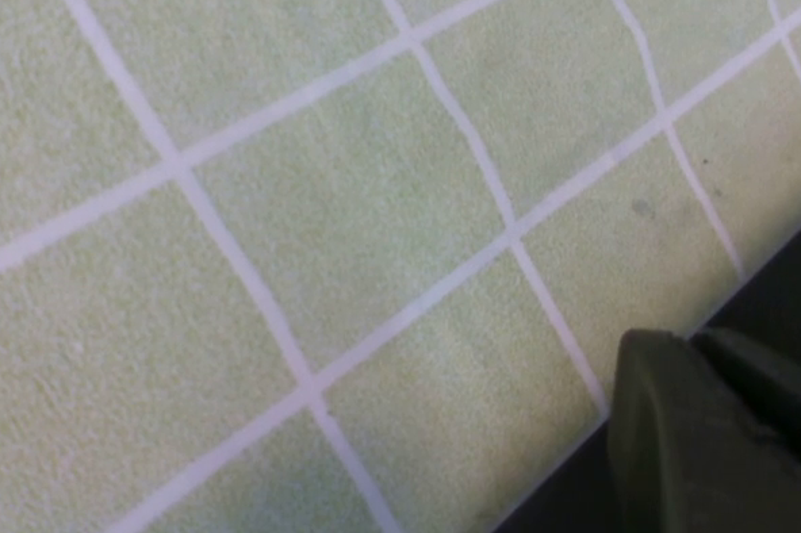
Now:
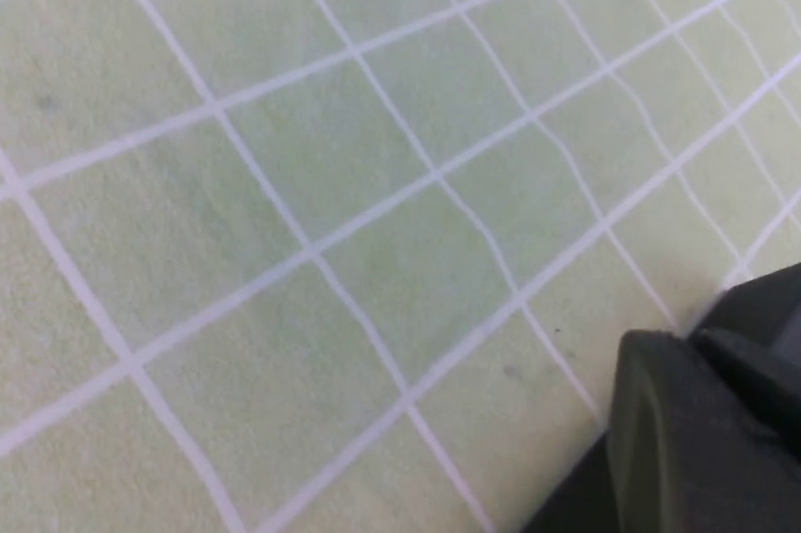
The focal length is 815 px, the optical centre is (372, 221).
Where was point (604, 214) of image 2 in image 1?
[782, 17]
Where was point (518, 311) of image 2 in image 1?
[661, 135]
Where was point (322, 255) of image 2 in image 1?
[424, 44]
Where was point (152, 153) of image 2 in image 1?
out of view
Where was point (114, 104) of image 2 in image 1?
out of view
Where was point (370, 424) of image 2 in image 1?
[465, 259]
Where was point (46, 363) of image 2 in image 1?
[72, 155]
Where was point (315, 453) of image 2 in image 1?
[397, 289]
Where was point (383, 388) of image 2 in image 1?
[485, 218]
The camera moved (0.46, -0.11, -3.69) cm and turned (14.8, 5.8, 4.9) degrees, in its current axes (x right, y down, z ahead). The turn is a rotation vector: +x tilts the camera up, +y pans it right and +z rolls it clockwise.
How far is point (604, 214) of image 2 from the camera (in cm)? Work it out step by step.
In image 1: (782, 17)
Lens distortion: small
Corrected for the turn = (782, 17) rotated by (-14.8, -5.8, -4.9) degrees = (663, 207)
Shift in x = 663 - 604 = 59 px
Pixels from centre = 663 - 372 = 291 px
Depth = (focal length * move right - pixels from centre * move ahead) / shift = (815 * 0.46 - 291 * (-3.69)) / 59 = (374.9 - (-1073.79)) / 59 = 1448.69 / 59 = 24.6 cm
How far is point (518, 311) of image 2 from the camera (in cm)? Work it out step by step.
In image 1: (661, 135)
Lens distortion: small
Corrected for the turn = (661, 135) rotated by (-14.8, -5.8, -4.9) degrees = (572, 326)
Shift in x = 572 - 518 = 54 px
Pixels from centre = 572 - 372 = 200 px
Depth = (focal length * move right - pixels from centre * move ahead) / shift = (815 * 0.46 - 200 * (-3.69)) / 54 = (374.9 - (-738)) / 54 = 1112.9 / 54 = 20.6 cm
